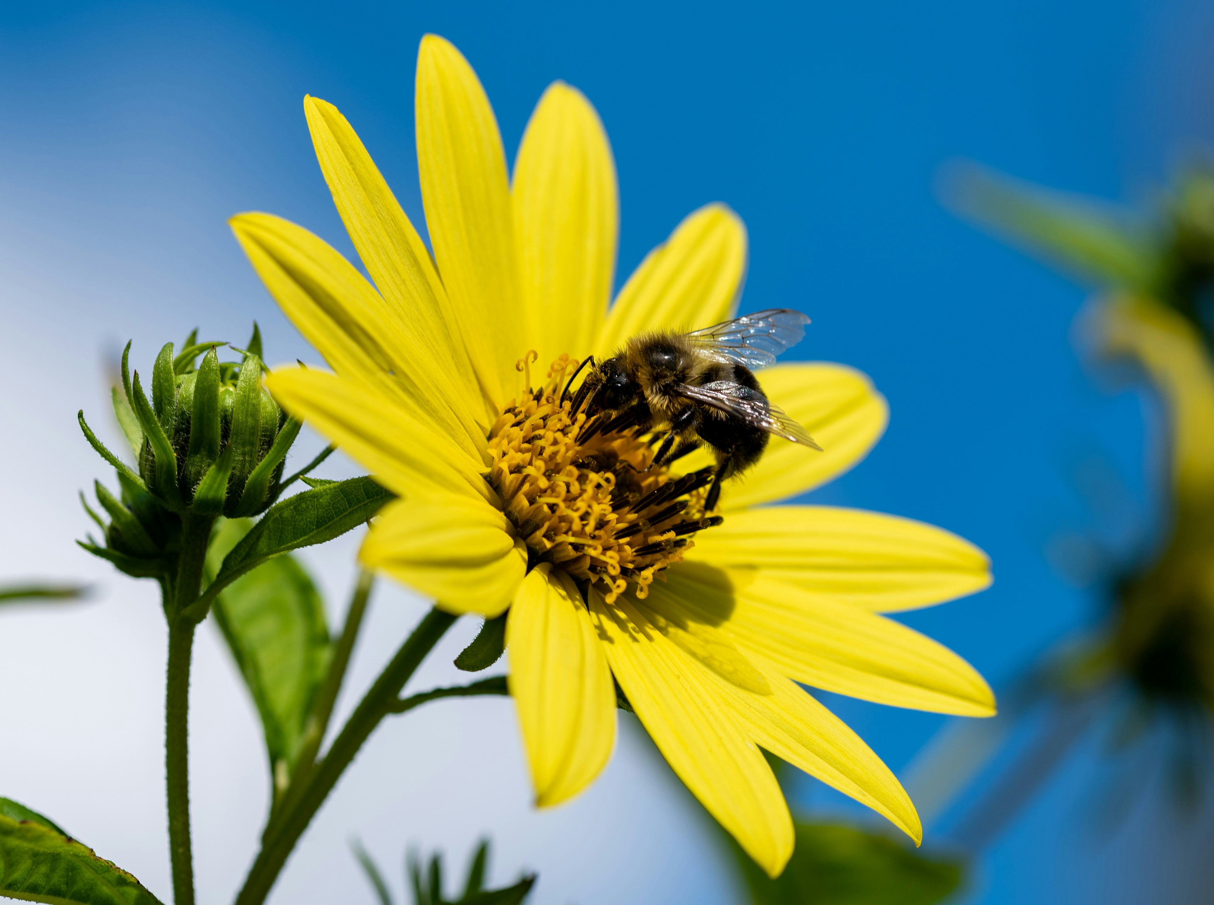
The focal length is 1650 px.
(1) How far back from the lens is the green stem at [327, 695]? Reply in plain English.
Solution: It's 0.107 m away.
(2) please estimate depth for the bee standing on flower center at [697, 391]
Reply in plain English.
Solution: 0.113 m from the camera.
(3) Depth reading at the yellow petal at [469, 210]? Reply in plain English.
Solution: It's 0.110 m away.
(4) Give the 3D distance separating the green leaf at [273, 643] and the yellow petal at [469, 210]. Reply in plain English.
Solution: Straight line: 0.032 m.
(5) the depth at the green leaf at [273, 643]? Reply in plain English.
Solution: Depth: 0.112 m.
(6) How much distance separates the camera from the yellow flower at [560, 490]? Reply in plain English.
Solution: The yellow flower at [560, 490] sits about 0.107 m away.
